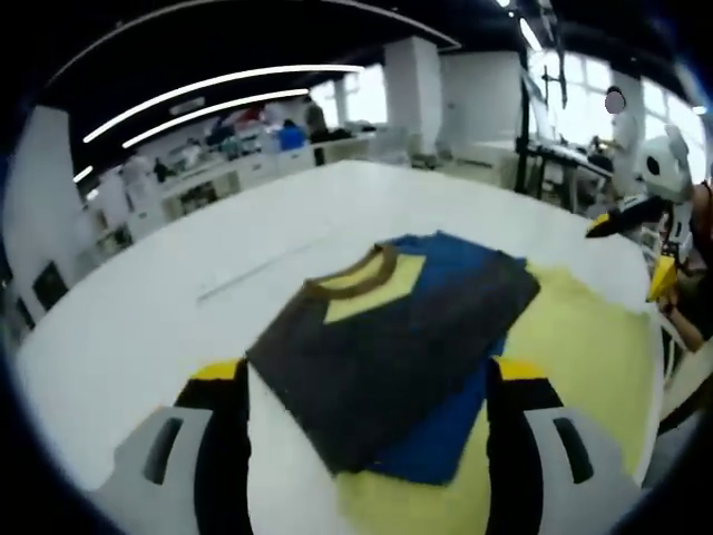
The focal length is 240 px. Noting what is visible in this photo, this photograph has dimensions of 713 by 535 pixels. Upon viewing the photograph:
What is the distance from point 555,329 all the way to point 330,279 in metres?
0.28

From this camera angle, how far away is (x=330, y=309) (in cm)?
25.3

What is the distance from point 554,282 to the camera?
0.24 metres

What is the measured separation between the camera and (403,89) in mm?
3546

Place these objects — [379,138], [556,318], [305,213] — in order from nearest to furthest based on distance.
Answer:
[556,318] → [305,213] → [379,138]

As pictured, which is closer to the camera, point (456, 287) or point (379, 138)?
point (456, 287)

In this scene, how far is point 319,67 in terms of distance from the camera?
4.04 meters

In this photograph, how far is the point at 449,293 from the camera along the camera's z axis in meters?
0.25

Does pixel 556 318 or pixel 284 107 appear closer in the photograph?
pixel 556 318

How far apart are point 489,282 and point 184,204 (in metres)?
4.92

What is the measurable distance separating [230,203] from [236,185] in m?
1.66

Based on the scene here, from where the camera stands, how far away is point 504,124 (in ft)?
10.78

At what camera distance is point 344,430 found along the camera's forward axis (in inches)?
5.43

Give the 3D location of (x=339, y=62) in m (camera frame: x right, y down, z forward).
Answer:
(-0.626, -4.757, 4.161)

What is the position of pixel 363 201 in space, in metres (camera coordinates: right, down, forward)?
(-0.004, -0.142, 0.542)

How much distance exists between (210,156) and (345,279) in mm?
5975

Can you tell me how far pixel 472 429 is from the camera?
12.9 cm
